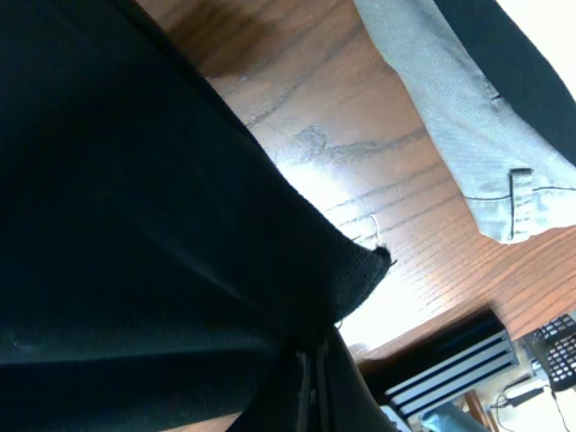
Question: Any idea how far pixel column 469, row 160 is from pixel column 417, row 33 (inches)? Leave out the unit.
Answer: 3.0

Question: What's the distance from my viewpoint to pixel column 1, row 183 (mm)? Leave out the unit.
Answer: 167

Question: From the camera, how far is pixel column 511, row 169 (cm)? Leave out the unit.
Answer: 19.4

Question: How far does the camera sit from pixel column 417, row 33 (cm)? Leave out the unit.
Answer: 14.9

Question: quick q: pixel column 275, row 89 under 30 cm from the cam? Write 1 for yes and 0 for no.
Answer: 1

